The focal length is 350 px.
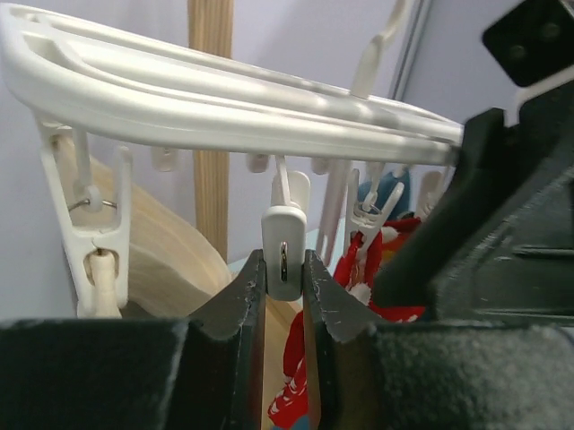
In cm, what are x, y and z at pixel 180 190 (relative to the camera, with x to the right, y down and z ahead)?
(-16.9, -3.9, 57.3)

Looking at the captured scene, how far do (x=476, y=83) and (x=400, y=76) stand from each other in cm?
16.7

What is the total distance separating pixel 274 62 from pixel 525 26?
44.9cm

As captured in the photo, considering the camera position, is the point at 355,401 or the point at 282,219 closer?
the point at 355,401

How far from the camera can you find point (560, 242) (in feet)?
0.381

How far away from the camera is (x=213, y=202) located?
505 millimetres

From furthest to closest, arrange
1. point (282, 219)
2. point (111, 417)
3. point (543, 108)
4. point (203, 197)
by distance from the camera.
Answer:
point (203, 197)
point (543, 108)
point (282, 219)
point (111, 417)

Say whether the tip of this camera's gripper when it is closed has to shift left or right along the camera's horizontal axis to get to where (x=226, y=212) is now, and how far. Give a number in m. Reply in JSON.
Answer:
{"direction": "left", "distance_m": 0.086}

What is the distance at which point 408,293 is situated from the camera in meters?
0.137

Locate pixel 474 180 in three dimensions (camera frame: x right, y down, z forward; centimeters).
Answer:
(8.4, -1.5, 15.2)

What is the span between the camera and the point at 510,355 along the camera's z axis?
0.032 meters

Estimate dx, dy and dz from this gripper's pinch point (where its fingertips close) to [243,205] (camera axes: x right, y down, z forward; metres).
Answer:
(-0.080, -0.036, 0.548)

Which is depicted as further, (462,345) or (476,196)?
(476,196)

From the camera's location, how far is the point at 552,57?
177mm

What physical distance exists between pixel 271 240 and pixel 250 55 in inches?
19.25

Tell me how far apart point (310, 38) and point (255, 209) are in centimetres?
33.3

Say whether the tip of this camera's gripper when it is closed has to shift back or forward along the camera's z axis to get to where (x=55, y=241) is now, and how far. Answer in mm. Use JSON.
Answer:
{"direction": "forward", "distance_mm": 349}

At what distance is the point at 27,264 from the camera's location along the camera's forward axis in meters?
0.491

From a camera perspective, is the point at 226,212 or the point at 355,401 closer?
the point at 355,401

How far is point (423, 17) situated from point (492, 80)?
0.199m

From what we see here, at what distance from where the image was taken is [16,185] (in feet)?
1.411

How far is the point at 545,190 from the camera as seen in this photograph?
117mm

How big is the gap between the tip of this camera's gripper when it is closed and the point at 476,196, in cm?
9.0

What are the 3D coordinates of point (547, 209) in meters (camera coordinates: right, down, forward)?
(0.090, -0.002, 0.117)

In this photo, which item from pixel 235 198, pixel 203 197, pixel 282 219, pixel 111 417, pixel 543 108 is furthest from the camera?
pixel 235 198

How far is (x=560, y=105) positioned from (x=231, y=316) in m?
0.173

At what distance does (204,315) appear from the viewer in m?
0.082
